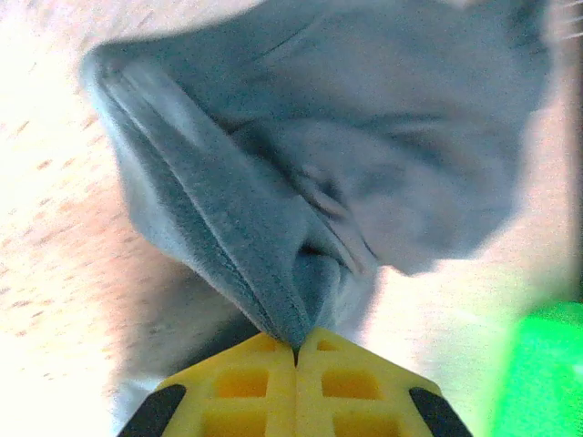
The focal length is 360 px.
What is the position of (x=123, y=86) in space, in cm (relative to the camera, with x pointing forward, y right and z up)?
(16.7, -8.0, 6.3)

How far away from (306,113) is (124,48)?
11.4 cm

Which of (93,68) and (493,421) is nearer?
(93,68)

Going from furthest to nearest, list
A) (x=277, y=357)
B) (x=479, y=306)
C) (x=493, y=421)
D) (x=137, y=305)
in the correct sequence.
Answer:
1. (x=493, y=421)
2. (x=479, y=306)
3. (x=137, y=305)
4. (x=277, y=357)

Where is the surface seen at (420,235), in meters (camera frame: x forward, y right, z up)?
(0.319, 0.116, -0.016)

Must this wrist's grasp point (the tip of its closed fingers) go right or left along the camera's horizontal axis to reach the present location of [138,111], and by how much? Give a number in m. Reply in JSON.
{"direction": "left", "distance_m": 0.073}

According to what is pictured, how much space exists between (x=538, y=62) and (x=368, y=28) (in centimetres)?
28.7

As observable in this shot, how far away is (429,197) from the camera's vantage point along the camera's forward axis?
1.028 ft

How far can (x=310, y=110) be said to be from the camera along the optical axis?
239 millimetres

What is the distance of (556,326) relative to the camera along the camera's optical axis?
467mm

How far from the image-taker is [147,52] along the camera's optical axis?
0.177 m

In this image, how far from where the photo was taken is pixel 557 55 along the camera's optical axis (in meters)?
0.431

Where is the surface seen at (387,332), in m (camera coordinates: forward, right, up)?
(0.341, 0.093, -0.111)

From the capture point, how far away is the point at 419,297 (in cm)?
36.1

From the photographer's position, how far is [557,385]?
0.450m

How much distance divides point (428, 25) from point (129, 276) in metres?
0.294

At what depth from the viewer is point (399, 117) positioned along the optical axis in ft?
0.940

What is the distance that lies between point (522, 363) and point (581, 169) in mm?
300

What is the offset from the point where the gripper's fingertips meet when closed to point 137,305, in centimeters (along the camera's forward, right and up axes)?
(10.7, -8.9, -1.5)

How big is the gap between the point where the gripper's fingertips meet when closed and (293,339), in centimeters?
1.3

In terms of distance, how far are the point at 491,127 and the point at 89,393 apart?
16.27 inches

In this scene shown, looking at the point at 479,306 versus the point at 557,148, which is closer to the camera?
the point at 479,306

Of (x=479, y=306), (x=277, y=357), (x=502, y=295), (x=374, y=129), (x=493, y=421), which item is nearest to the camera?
(x=277, y=357)

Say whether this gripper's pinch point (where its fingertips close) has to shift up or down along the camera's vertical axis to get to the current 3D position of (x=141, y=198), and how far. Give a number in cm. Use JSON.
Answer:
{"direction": "up", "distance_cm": 4.4}

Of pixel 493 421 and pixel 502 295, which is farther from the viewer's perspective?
pixel 493 421

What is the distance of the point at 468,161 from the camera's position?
34.7 centimetres

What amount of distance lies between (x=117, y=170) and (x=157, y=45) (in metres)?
0.067
